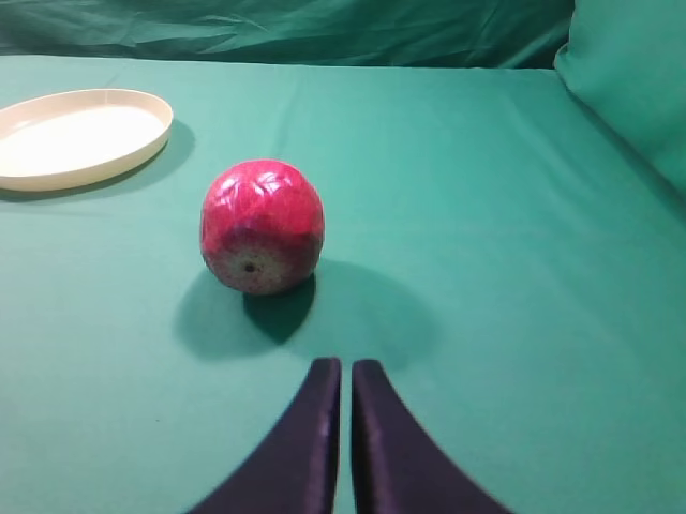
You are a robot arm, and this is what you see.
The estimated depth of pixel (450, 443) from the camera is 25.9 cm.
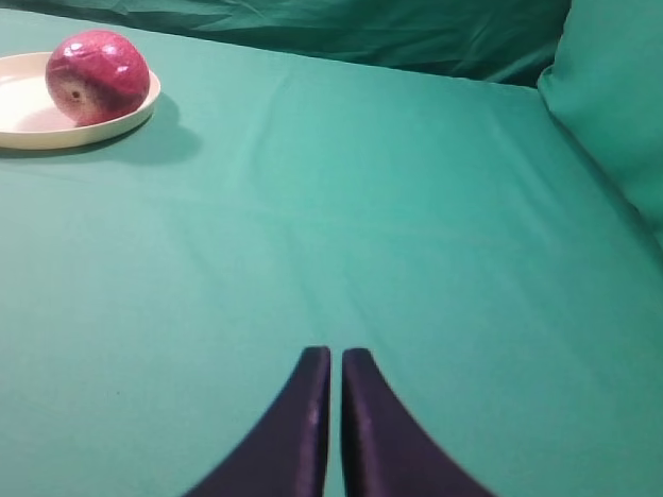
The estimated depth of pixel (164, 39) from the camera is 67.4 cm.
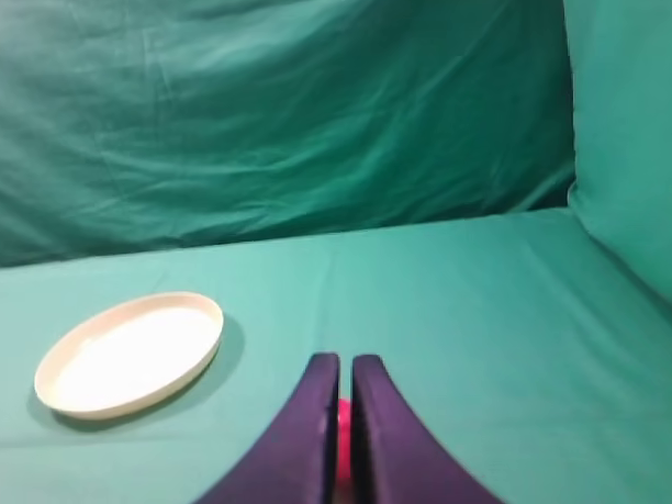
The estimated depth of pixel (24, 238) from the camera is 84.2 cm.
